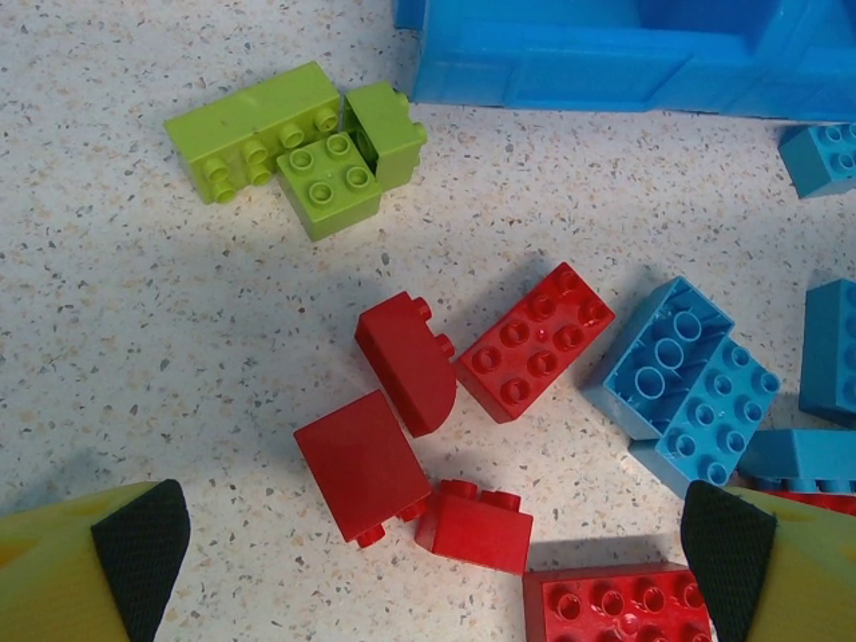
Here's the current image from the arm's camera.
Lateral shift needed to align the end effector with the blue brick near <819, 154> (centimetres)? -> right by 19.6 cm
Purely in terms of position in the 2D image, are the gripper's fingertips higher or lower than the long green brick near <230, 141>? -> lower
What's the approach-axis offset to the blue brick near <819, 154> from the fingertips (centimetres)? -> approximately 21.1 cm
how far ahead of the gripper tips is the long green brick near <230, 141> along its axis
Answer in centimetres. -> approximately 12.9 cm
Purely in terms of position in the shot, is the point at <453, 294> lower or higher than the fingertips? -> higher
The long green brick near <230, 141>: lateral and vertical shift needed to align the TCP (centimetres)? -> left by 7.5 cm, up by 4.5 cm
